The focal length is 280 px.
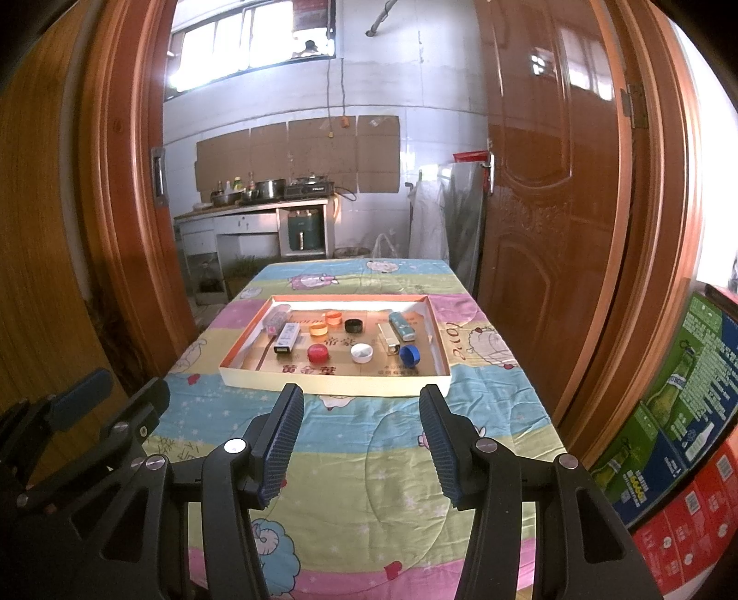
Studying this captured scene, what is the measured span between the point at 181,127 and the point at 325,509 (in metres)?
3.026

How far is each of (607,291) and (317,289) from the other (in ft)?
2.113

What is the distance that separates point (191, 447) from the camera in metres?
0.244

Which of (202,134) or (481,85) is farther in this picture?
(202,134)

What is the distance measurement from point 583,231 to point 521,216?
0.357 meters

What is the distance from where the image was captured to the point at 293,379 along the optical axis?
1.078 feet

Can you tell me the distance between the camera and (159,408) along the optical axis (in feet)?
0.345

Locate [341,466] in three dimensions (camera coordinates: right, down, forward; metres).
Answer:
(-0.027, 0.162, 0.243)

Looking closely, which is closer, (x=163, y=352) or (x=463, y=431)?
(x=463, y=431)

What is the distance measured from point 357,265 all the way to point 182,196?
237.2 cm

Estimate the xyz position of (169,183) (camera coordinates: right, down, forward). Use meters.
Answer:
(-1.915, -1.165, 2.089)

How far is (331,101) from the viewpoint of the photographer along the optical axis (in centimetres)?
188.3

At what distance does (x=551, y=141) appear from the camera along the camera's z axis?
0.567 metres

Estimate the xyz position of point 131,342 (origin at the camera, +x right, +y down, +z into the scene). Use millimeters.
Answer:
(-352, 56, 310)

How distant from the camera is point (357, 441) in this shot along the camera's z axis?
0.893 ft

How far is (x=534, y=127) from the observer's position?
2.100 ft

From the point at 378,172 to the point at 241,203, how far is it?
42.74 inches

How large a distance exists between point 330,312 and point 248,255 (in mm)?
1904

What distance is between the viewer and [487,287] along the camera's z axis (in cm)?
121.4

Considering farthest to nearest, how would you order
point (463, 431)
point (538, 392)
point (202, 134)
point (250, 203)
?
point (202, 134) > point (250, 203) > point (538, 392) > point (463, 431)

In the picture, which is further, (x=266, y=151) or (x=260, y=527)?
(x=266, y=151)

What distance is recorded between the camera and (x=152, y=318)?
347 millimetres

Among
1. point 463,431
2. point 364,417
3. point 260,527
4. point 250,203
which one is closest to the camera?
point 463,431
